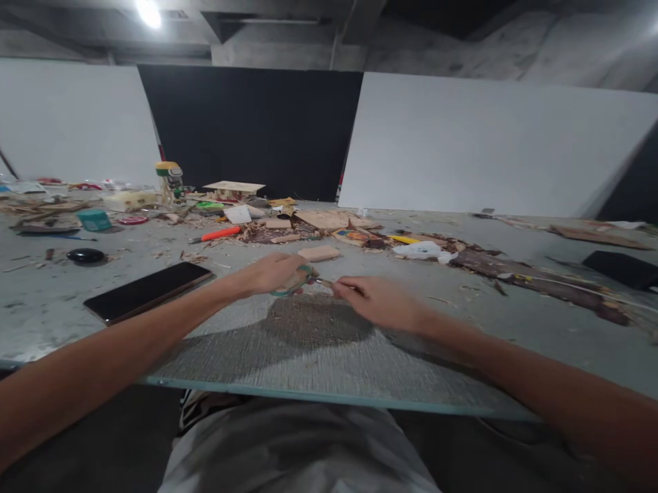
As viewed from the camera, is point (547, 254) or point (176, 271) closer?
point (176, 271)

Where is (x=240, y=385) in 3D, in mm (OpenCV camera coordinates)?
(-87, 183, 203)

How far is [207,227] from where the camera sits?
1.884ft

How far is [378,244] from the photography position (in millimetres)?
581

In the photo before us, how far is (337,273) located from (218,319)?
23.4 cm

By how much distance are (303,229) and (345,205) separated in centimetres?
107.4

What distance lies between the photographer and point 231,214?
638 mm

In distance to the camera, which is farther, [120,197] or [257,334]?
[120,197]

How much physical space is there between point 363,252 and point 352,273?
0.382 ft

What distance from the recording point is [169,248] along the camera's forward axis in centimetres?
43.3

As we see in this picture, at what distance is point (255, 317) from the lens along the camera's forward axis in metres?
0.29

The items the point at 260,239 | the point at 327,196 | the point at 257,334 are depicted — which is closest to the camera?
the point at 257,334

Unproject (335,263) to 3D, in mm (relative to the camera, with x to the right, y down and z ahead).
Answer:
(13, 48, 477)

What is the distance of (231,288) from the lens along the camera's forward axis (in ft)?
0.72

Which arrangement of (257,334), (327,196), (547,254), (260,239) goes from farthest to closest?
(327,196) > (547,254) > (260,239) > (257,334)

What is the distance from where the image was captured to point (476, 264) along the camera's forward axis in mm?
545

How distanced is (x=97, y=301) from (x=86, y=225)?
397 millimetres

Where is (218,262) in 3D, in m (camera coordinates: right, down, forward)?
(-0.222, 0.043, 0.406)

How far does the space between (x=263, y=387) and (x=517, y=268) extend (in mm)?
602

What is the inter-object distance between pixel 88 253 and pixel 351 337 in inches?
20.44

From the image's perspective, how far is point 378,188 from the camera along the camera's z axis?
68.15 inches

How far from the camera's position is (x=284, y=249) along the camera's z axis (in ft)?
1.66

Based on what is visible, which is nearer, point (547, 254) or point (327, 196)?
point (547, 254)
